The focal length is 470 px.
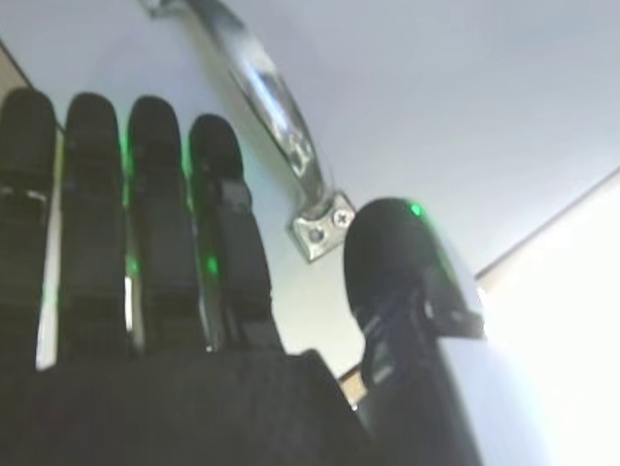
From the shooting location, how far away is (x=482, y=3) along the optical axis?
0.770 feet

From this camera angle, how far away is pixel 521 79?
0.239 meters

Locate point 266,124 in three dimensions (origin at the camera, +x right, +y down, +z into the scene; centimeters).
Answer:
(-1.7, -4.2, 18.6)

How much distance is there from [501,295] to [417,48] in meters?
0.125

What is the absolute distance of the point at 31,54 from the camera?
0.183 meters

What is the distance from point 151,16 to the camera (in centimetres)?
19.5

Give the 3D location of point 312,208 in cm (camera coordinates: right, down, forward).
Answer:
(0.1, -1.0, 20.5)

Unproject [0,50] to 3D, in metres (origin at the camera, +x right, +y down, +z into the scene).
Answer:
(-0.123, -0.074, 0.179)

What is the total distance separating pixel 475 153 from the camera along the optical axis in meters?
0.234

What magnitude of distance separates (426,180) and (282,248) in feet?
0.249

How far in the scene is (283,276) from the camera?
20.7cm

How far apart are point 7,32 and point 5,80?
0.064 feet

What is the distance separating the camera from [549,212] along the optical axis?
243mm

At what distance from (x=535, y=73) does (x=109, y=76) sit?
197 mm

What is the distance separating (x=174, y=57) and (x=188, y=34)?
1.1 centimetres

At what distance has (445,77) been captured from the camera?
230mm

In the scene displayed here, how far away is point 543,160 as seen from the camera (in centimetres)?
24.2

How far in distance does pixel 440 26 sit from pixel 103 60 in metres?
0.151
